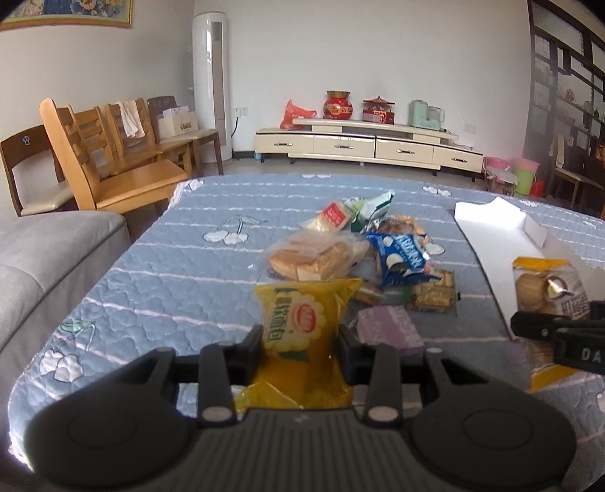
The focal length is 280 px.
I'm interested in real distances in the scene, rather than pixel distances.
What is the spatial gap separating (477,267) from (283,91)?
8.334 feet

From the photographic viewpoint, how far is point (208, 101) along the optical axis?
2.105 metres

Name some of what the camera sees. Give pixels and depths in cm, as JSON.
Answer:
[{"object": "yellow bread pack", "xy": [302, 329], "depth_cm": 13.3}]

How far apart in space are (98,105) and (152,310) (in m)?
1.793

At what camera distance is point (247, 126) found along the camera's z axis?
8.171 feet

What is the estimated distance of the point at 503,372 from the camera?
0.621 feet

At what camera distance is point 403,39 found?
5.873 feet

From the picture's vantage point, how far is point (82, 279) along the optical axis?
507 mm

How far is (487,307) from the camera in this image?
0.842ft

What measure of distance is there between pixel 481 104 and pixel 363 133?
4.174 ft

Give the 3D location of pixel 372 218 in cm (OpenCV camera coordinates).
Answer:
(9.2, -6.0, 35.4)

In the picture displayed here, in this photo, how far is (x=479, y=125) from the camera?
2087 mm

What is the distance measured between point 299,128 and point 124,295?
246.2 centimetres

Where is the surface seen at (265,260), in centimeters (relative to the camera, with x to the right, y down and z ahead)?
(-4.1, -0.5, 33.2)

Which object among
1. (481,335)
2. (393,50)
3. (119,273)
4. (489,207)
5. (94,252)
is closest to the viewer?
(481,335)

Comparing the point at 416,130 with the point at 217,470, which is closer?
the point at 217,470

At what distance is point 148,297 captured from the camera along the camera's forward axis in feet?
0.888

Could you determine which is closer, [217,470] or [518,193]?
[217,470]
